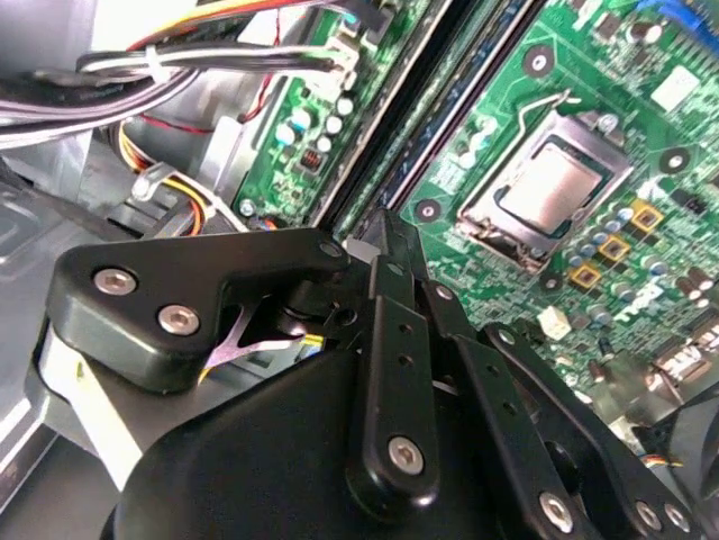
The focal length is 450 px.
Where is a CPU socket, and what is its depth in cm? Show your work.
Position in the image: (525, 208)
Endpoints: (489, 248), (596, 132)
Apparent size = √((596 − 489)² + (248 − 132)²) = 158 px
Actual size ≈ 6.7 cm
Depth = focal length × actual size / apparent size = 450 × 6.7 / 158 = 19.1 cm
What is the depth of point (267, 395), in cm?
7.1
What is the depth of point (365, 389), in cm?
7.4
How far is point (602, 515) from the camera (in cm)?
8.2
